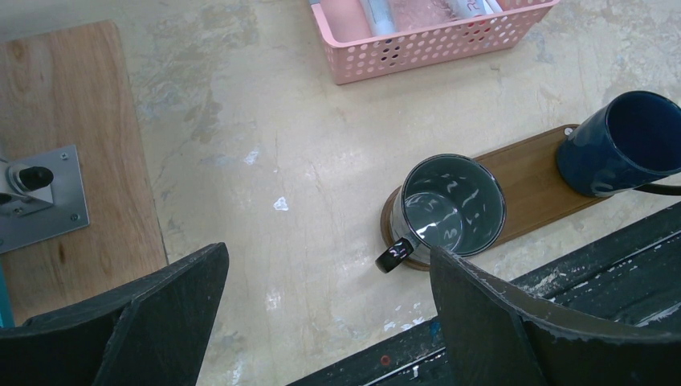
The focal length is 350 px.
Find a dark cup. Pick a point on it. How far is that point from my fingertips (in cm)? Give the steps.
Where the fingertips would meet: at (327, 252), depth ≈ 14.8 cm
Dark cup: at (609, 170), depth ≈ 34.1 cm
Forward = object depth − fingertip depth = 34.1 − 14.8 = 19.3 cm
Right of the fingertips ≈ 27.0 cm
Down from the fingertips ≈ -4.8 cm
Total distance = √(forward² + right² + down²) = √(19.3² + 27.0² + (-4.8)²) = 33.5 cm
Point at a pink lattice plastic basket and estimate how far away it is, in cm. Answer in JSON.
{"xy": [367, 58], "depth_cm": 40.8}
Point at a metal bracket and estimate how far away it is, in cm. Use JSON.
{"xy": [38, 217], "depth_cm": 36.4}
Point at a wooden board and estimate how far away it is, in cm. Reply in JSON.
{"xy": [64, 88], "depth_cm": 41.5}
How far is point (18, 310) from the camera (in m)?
0.341
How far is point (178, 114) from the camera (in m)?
0.427
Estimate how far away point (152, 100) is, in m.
0.431
